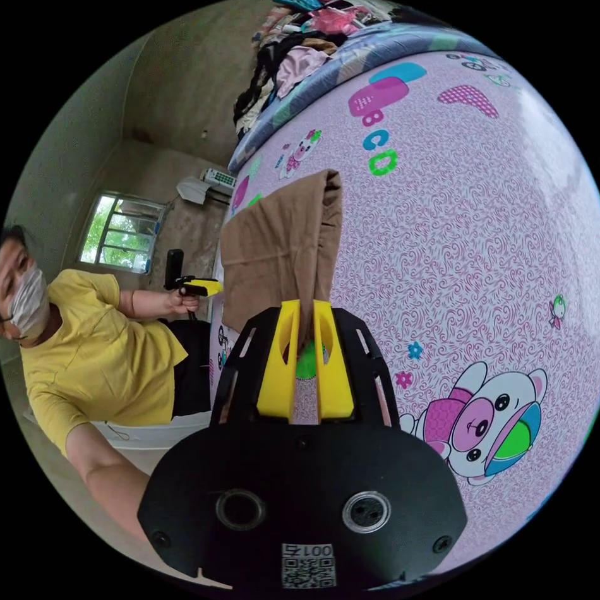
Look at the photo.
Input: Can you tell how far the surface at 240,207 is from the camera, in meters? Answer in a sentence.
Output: Looking through the camera, the surface at 240,207 is about 0.44 meters away.
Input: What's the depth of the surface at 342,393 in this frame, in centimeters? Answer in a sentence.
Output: The surface at 342,393 lies at roughly 6 centimeters from the camera.
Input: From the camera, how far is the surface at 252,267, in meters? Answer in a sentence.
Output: The camera is separated from the surface at 252,267 by 0.26 meters.
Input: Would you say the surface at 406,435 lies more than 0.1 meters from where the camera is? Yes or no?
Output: no
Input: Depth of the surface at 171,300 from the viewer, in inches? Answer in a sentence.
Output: The surface at 171,300 lies at roughly 17 inches from the camera.
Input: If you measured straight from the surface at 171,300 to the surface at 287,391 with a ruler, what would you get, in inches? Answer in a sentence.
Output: A straight line from the surface at 171,300 to the surface at 287,391 would be 20 inches long.
